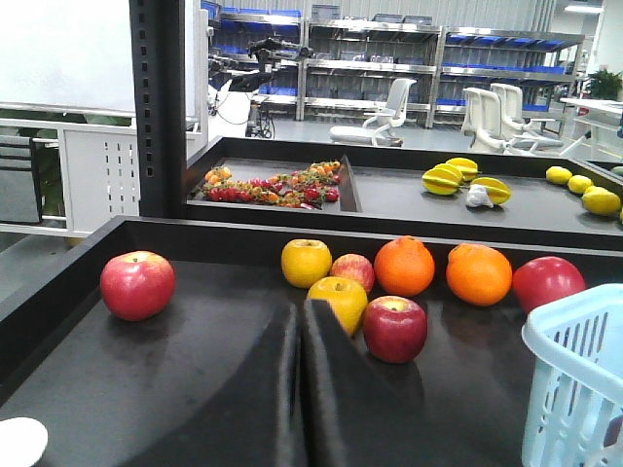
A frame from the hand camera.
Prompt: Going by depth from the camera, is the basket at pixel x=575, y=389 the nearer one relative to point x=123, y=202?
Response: Yes

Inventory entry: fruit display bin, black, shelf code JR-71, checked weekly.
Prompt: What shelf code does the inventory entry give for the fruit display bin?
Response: Shelf code JR-71

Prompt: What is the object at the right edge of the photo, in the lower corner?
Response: It is a pale blue and white basket with slots in its side.

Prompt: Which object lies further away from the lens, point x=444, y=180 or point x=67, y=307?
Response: point x=444, y=180

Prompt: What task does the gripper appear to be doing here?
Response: It seems to be picking fruit from a black display bin, perhaps to put in a basket.

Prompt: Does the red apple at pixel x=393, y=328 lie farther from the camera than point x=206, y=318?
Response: No

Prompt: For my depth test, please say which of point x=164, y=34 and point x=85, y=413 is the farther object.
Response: point x=164, y=34

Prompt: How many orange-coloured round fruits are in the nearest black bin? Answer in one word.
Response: Two

